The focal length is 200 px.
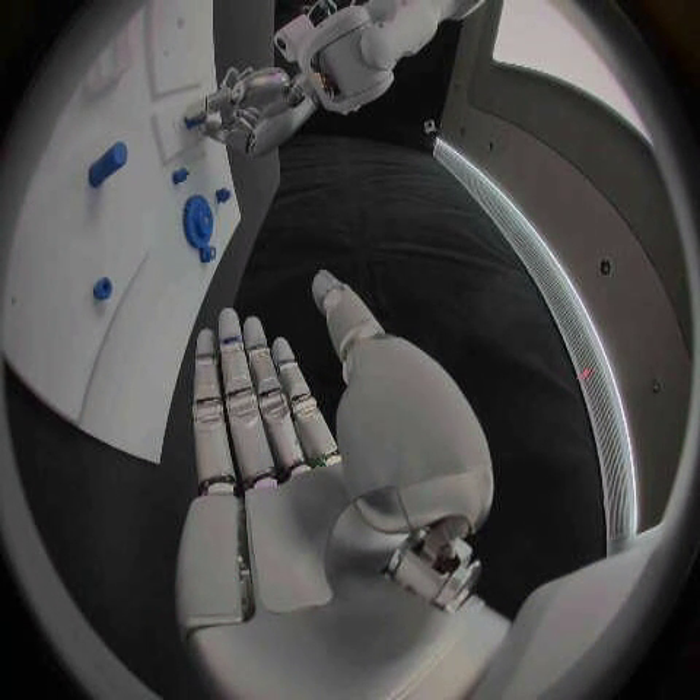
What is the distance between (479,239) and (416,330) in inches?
34.22

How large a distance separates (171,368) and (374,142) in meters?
2.673

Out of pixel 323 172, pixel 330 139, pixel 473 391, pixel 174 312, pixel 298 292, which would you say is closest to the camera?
pixel 174 312

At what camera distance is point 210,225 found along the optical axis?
0.218 metres

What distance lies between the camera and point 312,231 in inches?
37.83

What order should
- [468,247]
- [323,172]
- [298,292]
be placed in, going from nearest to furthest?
[298,292], [468,247], [323,172]

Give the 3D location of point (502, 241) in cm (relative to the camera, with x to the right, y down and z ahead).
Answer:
(116.3, -63.7, 107.8)

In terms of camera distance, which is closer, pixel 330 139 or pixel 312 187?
pixel 312 187

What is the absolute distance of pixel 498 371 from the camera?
2.195 feet

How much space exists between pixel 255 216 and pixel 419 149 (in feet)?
8.359

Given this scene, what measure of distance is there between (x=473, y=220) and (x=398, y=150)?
4.100 feet

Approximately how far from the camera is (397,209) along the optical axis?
1099 mm

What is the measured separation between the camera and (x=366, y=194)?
1.163 m

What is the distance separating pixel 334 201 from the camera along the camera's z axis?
3.606 feet

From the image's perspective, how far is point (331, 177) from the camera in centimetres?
127.8

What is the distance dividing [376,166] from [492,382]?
5.344ft

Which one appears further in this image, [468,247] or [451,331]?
[468,247]

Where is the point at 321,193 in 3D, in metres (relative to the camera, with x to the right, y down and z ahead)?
(-0.154, -0.841, 1.152)

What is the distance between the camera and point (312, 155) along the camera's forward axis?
152.1 cm

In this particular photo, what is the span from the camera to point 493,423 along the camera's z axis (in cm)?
58.4

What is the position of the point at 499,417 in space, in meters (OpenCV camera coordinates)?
(0.594, 0.211, 0.592)

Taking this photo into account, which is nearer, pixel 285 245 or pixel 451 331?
pixel 451 331

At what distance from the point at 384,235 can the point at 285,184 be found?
2.819ft
